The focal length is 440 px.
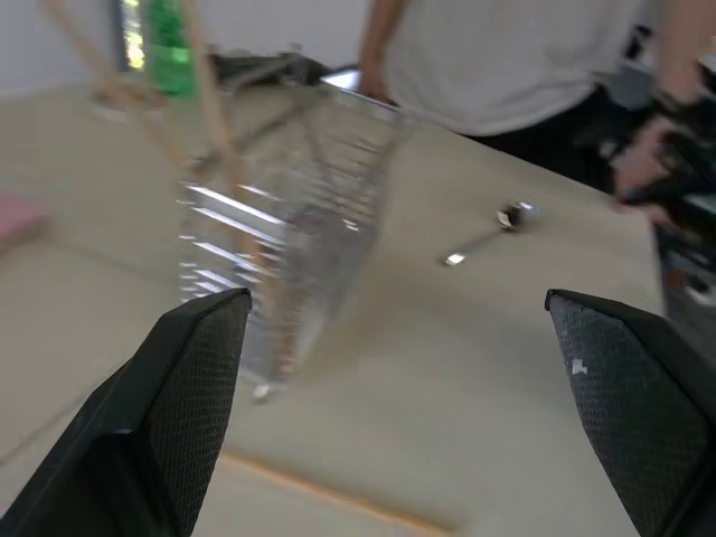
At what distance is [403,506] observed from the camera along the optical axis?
0.256 metres

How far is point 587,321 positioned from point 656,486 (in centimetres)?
2.9

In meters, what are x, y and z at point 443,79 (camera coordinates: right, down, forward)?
(0.156, -0.357, 0.812)

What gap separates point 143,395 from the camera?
0.198ft

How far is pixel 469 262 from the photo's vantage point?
0.460m

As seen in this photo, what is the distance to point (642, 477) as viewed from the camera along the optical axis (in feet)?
0.226

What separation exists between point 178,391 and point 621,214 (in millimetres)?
813

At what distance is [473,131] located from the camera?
0.822 meters

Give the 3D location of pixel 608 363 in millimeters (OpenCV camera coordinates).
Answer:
(44, 16, 78)

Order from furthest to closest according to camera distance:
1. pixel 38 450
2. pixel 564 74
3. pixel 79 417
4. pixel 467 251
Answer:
pixel 564 74
pixel 467 251
pixel 38 450
pixel 79 417

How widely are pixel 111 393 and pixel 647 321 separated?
8.5 centimetres

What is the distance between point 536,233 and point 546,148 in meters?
0.369

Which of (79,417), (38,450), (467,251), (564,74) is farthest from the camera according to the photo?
(564,74)

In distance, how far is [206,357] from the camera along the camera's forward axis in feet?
0.252

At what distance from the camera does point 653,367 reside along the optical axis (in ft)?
0.218

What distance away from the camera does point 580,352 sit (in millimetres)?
89

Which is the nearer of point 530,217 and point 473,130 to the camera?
point 530,217

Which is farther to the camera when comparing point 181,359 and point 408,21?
point 408,21

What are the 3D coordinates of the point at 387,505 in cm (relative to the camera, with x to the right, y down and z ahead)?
(1.7, 13.4, 25.5)

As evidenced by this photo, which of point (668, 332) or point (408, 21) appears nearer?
point (668, 332)

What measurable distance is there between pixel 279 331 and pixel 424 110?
2.225 ft

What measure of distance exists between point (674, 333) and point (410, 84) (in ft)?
2.774

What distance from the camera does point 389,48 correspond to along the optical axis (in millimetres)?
840
